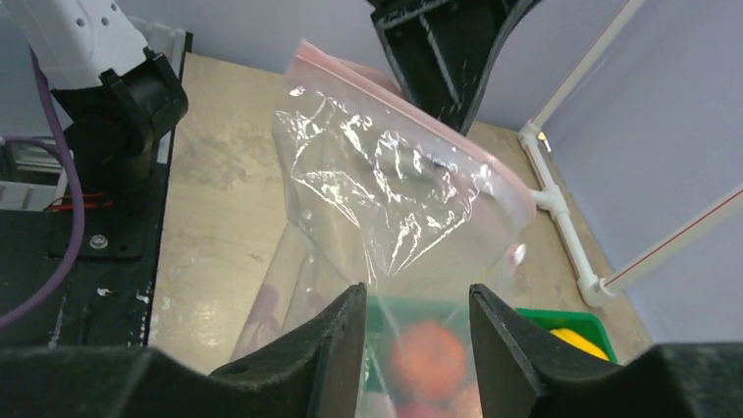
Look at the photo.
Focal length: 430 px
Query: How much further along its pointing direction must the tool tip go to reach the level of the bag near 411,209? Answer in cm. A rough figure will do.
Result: Projected onto the approach axis, the distance from the fingertips to the bag near 411,209 comes to 4 cm.
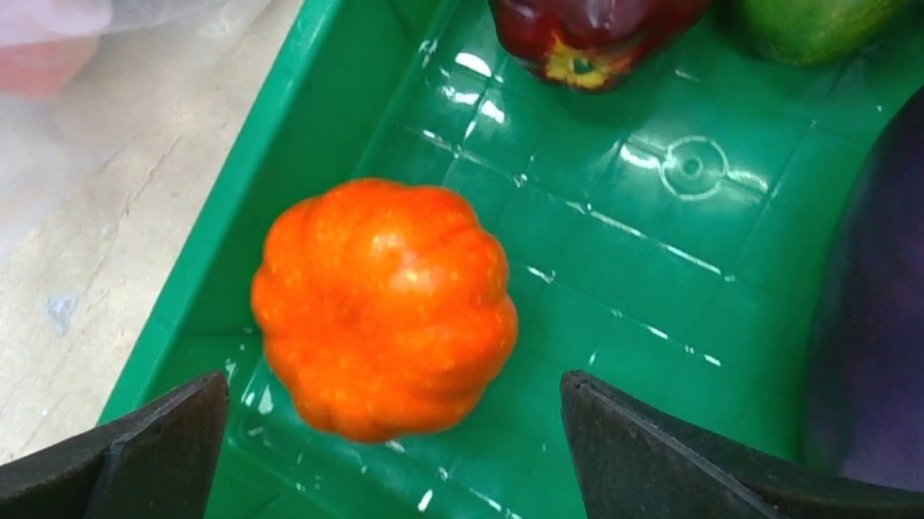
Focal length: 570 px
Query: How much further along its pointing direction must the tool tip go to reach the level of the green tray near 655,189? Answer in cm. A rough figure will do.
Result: Projected onto the approach axis, the distance from the fingertips to the green tray near 655,189 comes to 8 cm.
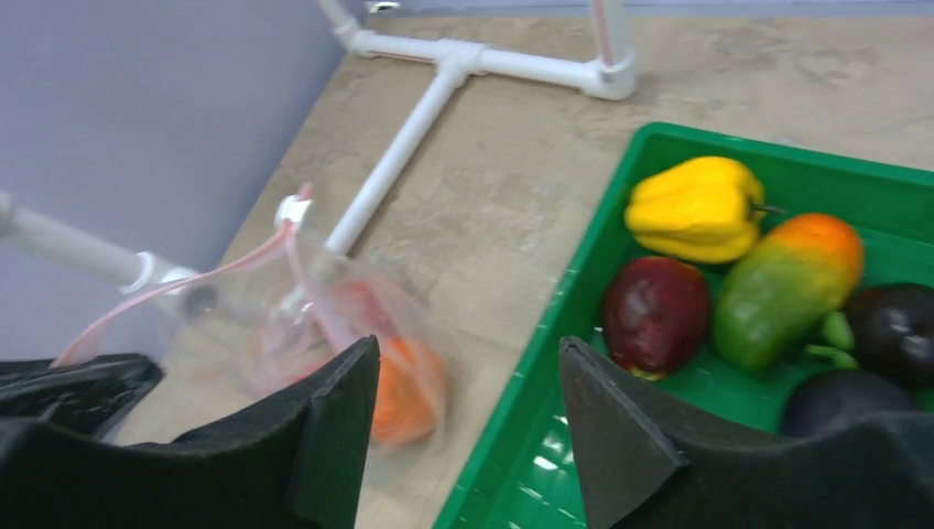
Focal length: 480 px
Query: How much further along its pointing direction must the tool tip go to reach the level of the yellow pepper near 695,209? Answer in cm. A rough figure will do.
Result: Projected onto the approach axis, the distance from the fingertips to the yellow pepper near 695,209 comes to 17 cm.
